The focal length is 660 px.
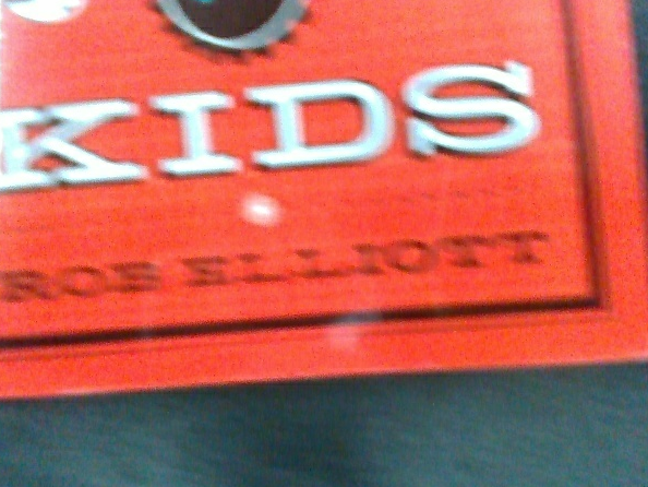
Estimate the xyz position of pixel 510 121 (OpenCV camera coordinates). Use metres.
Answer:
(0.026, -0.017, 0.094)

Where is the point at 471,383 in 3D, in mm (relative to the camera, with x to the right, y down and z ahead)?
(24, 23, 107)

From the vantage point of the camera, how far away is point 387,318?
0.10 metres

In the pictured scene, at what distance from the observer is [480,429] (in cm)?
10.8

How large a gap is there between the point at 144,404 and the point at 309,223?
4.1 cm

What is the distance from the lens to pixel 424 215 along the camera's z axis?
3.76 inches

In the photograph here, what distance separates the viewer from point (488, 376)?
0.11 metres

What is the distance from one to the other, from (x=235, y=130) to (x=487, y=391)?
5.7cm

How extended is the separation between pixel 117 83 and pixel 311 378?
0.05 metres

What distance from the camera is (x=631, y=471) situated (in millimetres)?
108

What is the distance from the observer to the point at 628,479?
0.354ft

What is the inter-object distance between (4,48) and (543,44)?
7.7 centimetres

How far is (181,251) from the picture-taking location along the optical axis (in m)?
0.10

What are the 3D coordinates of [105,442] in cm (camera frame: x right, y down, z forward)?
(-3.5, 3.2, 10.8)

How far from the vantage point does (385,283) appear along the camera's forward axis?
96mm

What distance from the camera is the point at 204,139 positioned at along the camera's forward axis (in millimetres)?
96

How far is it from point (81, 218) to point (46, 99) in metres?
0.02
